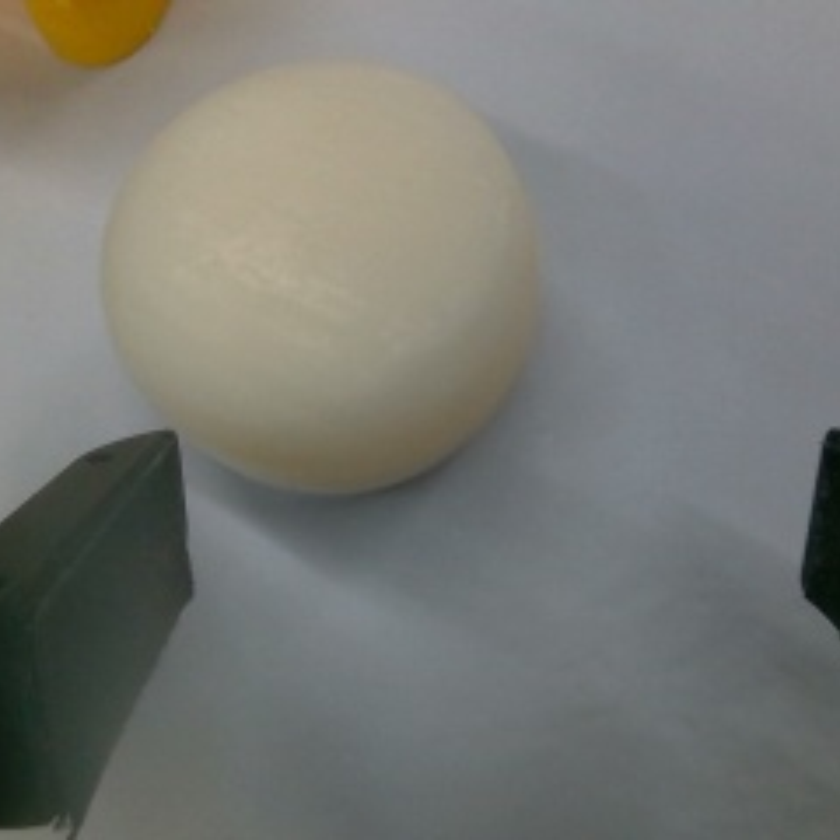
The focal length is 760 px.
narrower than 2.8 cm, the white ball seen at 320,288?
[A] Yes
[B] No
[B] No

